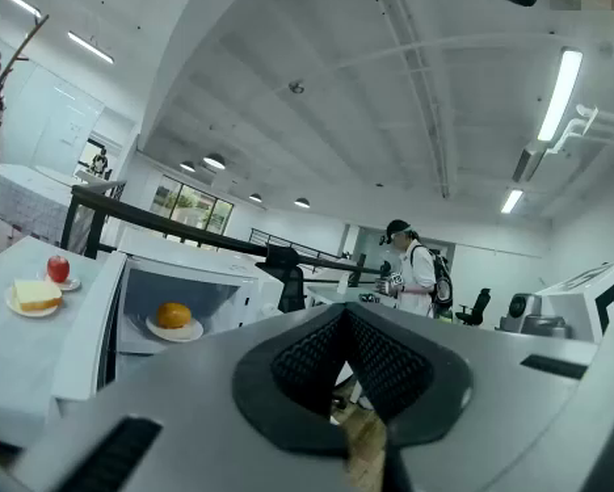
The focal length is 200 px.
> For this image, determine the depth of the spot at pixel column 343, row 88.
247cm.
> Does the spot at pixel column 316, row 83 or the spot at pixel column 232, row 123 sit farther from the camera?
Looks like the spot at pixel column 232, row 123.
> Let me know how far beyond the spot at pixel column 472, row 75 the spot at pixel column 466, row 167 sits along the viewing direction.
The spot at pixel column 466, row 167 is 183cm farther back.
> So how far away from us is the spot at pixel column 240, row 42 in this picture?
Roughly 202cm from the viewpoint.
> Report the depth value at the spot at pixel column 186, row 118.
It's roughly 417cm from the lens.
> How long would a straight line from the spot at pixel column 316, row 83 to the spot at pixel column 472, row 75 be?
Around 231cm, point to point.
